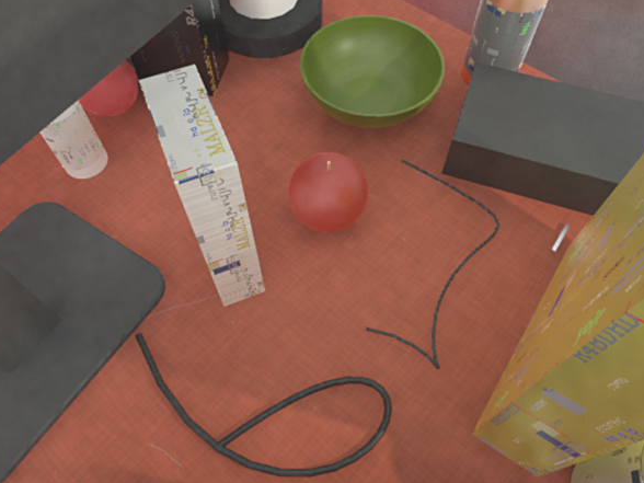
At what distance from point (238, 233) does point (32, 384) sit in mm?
213

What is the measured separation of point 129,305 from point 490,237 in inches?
12.96

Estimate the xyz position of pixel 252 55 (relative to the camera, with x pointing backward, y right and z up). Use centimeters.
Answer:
(-61.9, -8.0, 21.5)

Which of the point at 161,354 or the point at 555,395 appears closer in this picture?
the point at 555,395

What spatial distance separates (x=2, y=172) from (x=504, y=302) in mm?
505

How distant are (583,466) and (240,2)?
1.810ft

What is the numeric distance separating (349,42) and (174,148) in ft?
1.135

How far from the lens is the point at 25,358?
437mm

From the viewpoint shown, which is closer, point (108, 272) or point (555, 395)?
point (555, 395)

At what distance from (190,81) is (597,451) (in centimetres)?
33.5

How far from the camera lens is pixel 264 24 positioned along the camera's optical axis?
60.3cm

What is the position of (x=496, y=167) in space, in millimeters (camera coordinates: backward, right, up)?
(-506, 164, 70)

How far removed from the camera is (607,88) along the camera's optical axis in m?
0.749

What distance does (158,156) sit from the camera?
21.82 inches

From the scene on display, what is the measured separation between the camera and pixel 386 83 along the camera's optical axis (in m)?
0.600

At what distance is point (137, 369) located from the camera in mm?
443

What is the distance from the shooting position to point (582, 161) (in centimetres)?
48.2

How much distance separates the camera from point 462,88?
1.974ft

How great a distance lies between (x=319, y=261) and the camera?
1.617 ft

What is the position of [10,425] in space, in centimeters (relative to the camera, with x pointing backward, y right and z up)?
(-41.1, -23.9, -14.1)
